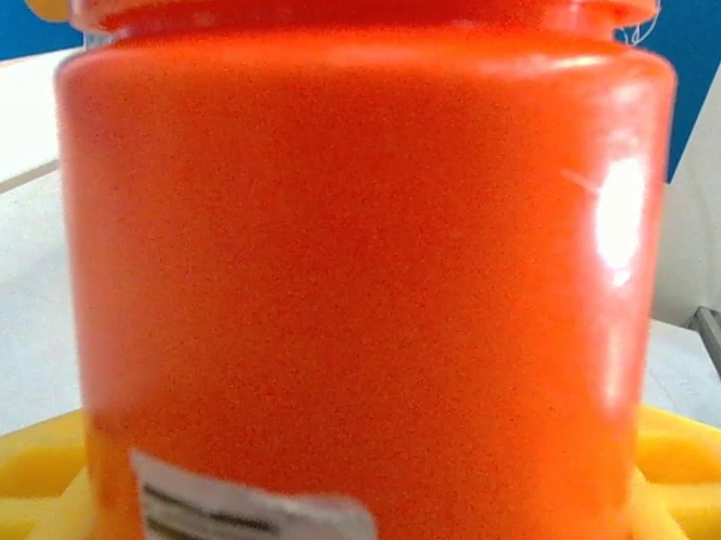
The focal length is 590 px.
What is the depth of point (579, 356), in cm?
5.1
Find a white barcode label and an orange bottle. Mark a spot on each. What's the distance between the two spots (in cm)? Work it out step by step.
White barcode label: at (190, 511), depth ≈ 5.3 cm
Orange bottle: at (365, 138), depth ≈ 4.5 cm
Difference in the image plane ≈ 3.7 cm
Depth difference = 5.3 - 4.5 = 0.8 cm
Distance = √(difference in the image plane² + depth difference²) = √(3.7² + 0.8²) = 3.8 cm
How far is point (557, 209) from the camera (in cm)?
4.8
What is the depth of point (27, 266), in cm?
48.4
